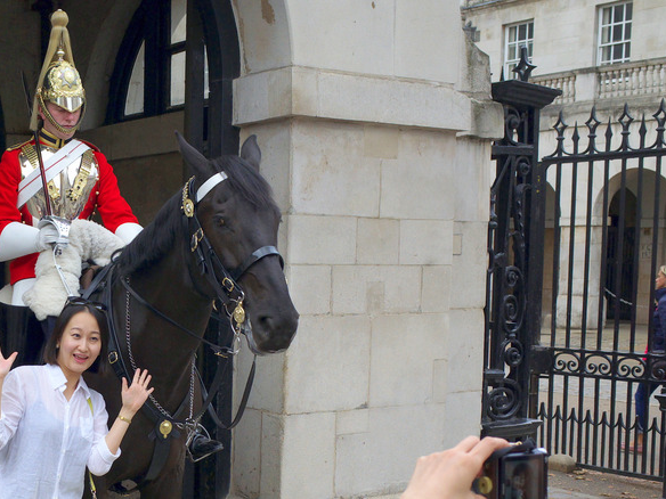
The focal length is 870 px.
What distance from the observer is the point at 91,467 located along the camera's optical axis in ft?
9.85

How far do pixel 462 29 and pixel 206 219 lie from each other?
8.82 feet

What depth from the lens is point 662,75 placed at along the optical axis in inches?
702

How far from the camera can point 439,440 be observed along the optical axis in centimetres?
503

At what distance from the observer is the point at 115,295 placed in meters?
3.64

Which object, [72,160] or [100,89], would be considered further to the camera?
[100,89]

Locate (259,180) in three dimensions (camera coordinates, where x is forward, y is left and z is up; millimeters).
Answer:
(3317, 280, 263)

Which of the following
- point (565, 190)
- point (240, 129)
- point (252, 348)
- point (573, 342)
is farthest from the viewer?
point (565, 190)

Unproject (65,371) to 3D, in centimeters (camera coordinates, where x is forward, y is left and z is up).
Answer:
(309, 96, -44)

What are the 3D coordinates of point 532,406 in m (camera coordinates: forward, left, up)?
(6.48, -1.46, -1.15)

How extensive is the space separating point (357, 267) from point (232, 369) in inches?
33.7

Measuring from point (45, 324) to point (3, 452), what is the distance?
2.65ft

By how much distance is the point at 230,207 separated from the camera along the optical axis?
324 centimetres

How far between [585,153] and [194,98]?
3.76m

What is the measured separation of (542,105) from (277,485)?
10.2ft

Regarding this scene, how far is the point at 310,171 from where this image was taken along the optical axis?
4.38 metres

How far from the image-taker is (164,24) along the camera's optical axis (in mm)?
6782

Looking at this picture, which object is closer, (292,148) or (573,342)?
(292,148)

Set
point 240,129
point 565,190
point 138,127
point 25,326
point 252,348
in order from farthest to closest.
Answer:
point 565,190 → point 138,127 → point 240,129 → point 25,326 → point 252,348

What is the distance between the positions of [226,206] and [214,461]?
1898 millimetres

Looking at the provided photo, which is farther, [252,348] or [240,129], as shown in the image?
[240,129]

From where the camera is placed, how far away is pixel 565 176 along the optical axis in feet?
59.8

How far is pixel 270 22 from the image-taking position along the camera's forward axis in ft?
14.4
